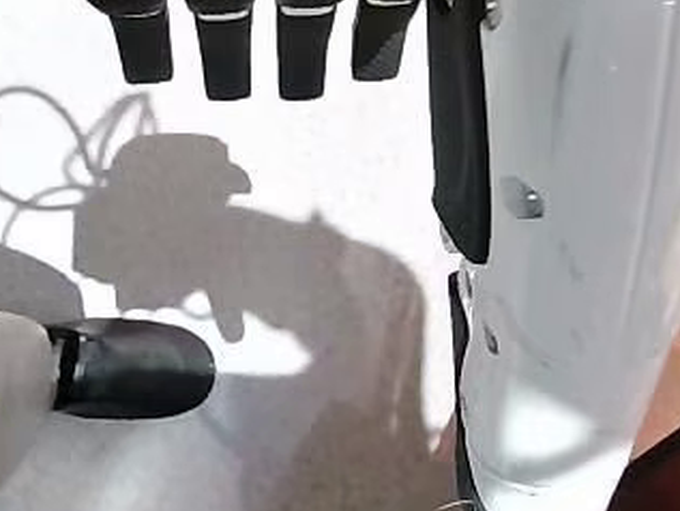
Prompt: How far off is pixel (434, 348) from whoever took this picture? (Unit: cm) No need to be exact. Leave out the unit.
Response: 50

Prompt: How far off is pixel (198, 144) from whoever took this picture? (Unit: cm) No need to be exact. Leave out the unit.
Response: 46

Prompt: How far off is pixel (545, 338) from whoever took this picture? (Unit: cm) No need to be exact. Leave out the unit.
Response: 8

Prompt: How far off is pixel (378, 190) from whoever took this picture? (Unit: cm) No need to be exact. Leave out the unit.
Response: 49

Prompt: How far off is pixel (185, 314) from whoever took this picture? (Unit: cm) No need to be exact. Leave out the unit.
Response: 45

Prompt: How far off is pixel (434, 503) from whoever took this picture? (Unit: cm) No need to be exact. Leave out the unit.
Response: 49

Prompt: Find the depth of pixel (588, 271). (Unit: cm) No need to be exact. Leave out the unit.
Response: 7

